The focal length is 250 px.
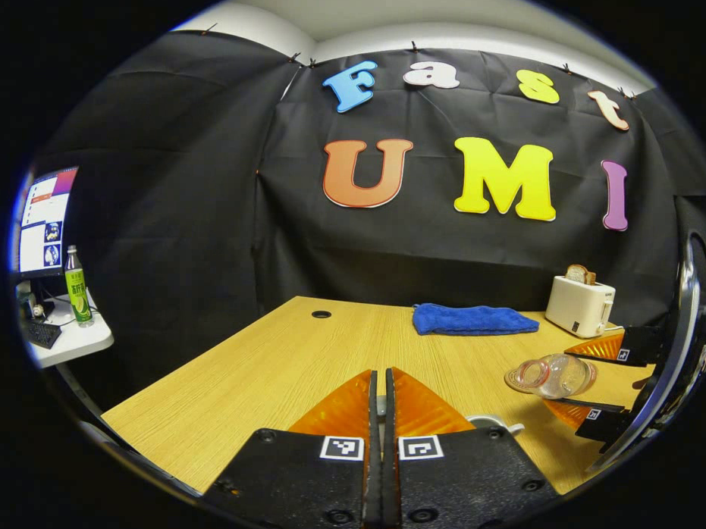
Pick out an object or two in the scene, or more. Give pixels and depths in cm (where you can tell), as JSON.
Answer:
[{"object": "bottle", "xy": [553, 376]}, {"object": "table", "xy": [264, 367], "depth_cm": 33.9}]

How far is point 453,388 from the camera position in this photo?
0.294m

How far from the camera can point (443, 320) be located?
530 mm

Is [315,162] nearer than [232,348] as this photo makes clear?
No

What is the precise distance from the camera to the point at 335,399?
10.6 centimetres

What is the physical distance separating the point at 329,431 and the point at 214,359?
355 mm

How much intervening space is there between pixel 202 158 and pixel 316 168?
420 millimetres

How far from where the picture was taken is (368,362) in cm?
38.4

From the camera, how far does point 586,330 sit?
1.211ft

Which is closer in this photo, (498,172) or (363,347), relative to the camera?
(363,347)

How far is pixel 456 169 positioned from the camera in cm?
65.7

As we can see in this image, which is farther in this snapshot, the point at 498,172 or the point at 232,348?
the point at 498,172

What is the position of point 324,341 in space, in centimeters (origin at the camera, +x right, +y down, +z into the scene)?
(-5.9, 17.3, 46.1)

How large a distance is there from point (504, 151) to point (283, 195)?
780 mm

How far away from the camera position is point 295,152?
821 mm

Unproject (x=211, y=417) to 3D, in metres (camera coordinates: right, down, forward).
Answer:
(-0.179, 0.200, 0.194)

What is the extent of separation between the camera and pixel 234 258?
77.5cm

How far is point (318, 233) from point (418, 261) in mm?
338
